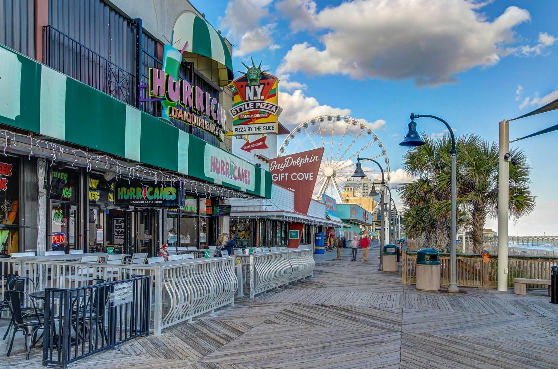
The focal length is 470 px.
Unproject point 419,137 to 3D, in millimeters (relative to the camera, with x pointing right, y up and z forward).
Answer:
(3889, 1304, 13008)

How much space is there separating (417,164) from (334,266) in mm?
6000

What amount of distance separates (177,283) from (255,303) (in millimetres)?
3201

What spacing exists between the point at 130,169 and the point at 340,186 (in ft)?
139

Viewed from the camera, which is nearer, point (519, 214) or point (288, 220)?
point (519, 214)

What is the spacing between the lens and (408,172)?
21.5 metres

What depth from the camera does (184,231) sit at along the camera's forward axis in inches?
719

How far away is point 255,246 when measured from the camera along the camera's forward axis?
24688 millimetres

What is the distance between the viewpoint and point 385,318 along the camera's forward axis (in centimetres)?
902

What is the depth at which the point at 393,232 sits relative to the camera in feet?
204

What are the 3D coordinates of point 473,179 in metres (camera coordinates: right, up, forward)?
(7.21, 0.18, 17.38)

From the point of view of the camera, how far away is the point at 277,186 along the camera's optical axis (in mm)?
22562

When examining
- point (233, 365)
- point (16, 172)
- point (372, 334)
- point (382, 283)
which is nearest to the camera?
point (233, 365)

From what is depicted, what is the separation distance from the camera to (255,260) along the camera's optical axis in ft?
36.6

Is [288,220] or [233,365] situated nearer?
[233,365]

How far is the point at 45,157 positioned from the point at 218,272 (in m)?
4.52

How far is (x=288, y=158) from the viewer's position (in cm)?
2327

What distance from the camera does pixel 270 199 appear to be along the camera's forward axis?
67.1ft

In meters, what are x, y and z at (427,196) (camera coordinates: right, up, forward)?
(6.57, -0.52, 20.70)

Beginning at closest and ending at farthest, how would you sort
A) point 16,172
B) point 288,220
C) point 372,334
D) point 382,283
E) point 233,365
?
point 233,365
point 372,334
point 16,172
point 382,283
point 288,220

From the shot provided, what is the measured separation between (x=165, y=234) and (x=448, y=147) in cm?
1213

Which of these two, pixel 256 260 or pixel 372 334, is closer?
pixel 372 334

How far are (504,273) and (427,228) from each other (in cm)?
980
